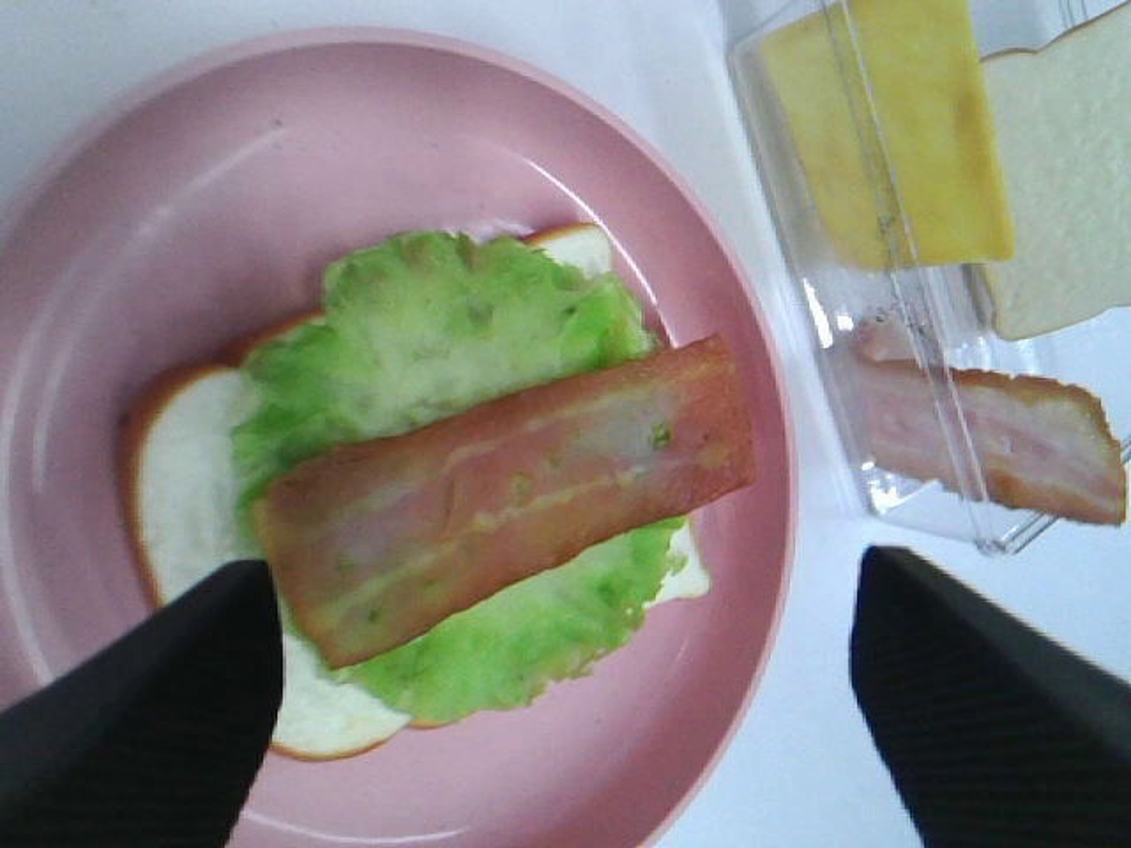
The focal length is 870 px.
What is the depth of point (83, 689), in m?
0.08
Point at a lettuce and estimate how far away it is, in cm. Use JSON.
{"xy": [437, 322], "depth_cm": 20.4}
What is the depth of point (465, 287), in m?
0.21
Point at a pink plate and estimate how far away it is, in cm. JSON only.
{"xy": [182, 225], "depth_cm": 19.4}
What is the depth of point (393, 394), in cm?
19.7
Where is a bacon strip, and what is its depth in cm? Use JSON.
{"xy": [386, 534], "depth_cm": 18.7}
